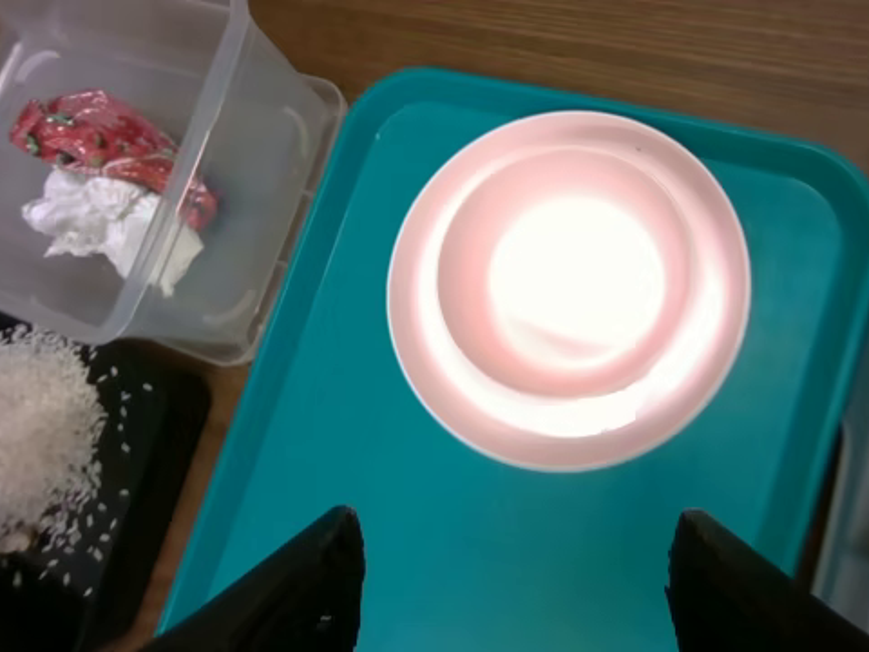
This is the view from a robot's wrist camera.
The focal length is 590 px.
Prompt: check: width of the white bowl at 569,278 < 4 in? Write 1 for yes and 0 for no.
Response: 0

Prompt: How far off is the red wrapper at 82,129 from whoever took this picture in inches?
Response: 14.8

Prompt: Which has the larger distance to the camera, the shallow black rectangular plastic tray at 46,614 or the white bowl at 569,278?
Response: shallow black rectangular plastic tray

